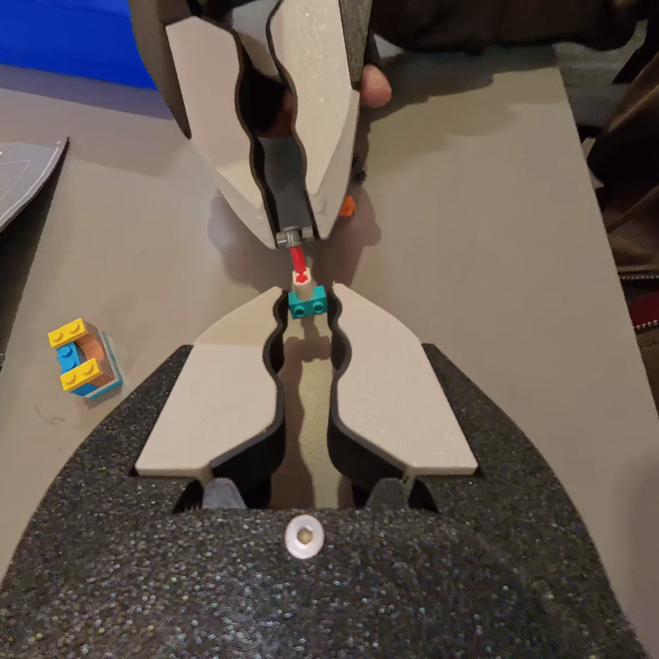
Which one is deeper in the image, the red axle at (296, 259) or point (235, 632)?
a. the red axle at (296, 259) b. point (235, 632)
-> a. the red axle at (296, 259)
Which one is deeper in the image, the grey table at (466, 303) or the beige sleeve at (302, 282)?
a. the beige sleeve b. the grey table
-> b. the grey table
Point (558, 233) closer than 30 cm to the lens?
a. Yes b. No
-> a. Yes
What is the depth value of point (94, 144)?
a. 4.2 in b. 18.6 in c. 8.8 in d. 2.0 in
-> c. 8.8 in
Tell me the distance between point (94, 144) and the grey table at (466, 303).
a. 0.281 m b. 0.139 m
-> a. 0.281 m
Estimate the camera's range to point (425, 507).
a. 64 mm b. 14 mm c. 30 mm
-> a. 64 mm
